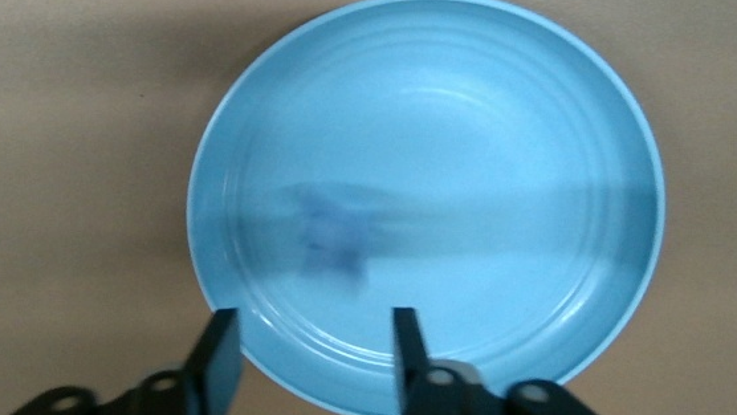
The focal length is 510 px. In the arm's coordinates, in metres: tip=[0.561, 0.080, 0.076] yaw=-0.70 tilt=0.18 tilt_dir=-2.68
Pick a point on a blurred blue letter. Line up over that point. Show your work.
Blurred blue letter: pixel (334, 236)
Going straight down, the gripper lands at: (334, 229)
Error right in the image ≈ 0.000 m
Error up in the image ≈ -0.004 m
Image right, in the arm's axes = (cos(yaw), sin(yaw)) = (cos(-0.70), sin(-0.70)) = (0.765, -0.644)
Image up, in the arm's axes = (-sin(yaw), cos(yaw)) = (0.644, 0.765)
Move = error right × image right + error up × image up = 0.000 × (0.765, -0.644) + (-0.004) × (0.644, 0.765) = (-0.003, -0.003) m
Goal = tip + move = (0.561, 0.080) + (-0.003, -0.003) = (0.558, 0.077) m
Distance to move = √((-0.003)² + (-0.003)²) = 0.004 m
Lined up before the move (within 0.02 m)? 0.004 < 0.02, so yes
